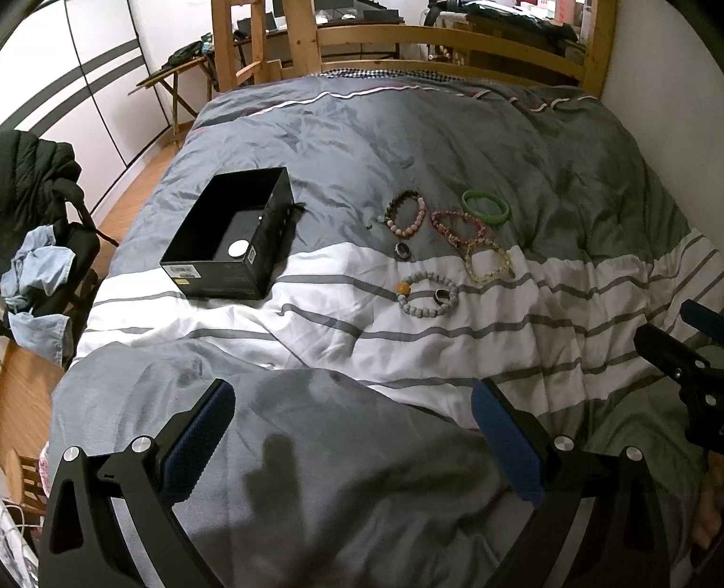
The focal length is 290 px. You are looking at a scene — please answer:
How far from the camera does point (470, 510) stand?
12.2 centimetres

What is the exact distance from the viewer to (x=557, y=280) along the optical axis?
310mm

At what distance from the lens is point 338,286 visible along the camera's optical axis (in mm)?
301

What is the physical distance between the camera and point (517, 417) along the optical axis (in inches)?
3.06

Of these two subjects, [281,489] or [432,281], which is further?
[432,281]

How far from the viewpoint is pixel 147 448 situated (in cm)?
5.8

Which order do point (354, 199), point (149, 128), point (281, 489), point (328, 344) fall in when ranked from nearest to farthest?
point (281, 489) < point (328, 344) < point (354, 199) < point (149, 128)

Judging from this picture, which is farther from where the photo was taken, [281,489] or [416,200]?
[416,200]

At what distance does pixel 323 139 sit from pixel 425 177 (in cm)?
20.9

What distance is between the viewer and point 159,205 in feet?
1.47

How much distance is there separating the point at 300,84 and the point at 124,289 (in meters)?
0.64

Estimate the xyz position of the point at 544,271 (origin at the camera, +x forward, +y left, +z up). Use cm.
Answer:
(32.5, -23.6, 3.1)

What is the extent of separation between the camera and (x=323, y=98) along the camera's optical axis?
0.58 m

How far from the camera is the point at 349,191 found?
38.5 centimetres

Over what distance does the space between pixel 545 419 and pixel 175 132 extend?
104.36 inches

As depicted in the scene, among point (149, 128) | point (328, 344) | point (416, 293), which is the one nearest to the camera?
point (328, 344)

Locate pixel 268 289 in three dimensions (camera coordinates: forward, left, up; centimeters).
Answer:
(32.2, 10.7, 0.5)

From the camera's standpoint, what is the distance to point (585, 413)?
217 mm

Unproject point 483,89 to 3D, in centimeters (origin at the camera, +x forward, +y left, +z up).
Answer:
(56.6, -31.5, 52.9)

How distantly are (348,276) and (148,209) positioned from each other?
1.504 ft

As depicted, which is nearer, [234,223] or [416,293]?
[416,293]

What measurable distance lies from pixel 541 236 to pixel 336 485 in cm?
40.8

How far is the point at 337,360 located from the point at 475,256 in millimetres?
207
